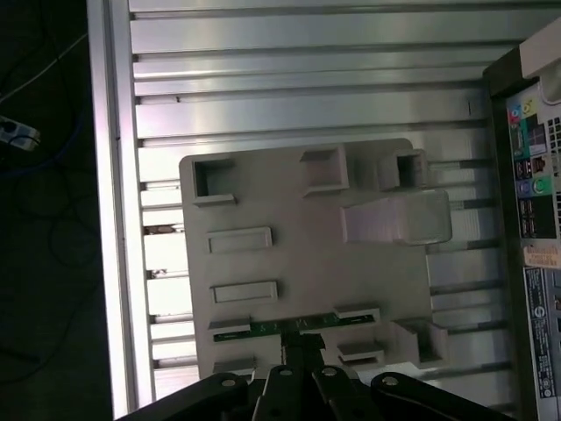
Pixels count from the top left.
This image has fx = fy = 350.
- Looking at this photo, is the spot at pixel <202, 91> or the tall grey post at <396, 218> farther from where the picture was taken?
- Comparing the spot at pixel <202, 91> with the tall grey post at <396, 218>, the object at greater depth is the spot at pixel <202, 91>.
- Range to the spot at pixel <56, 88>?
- The spot at pixel <56, 88> has a depth from the camera of 110.4 cm.
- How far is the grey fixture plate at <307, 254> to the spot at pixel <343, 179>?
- Measured point to point, the grey fixture plate at <307, 254> and the spot at pixel <343, 179> are 7.7 cm apart.
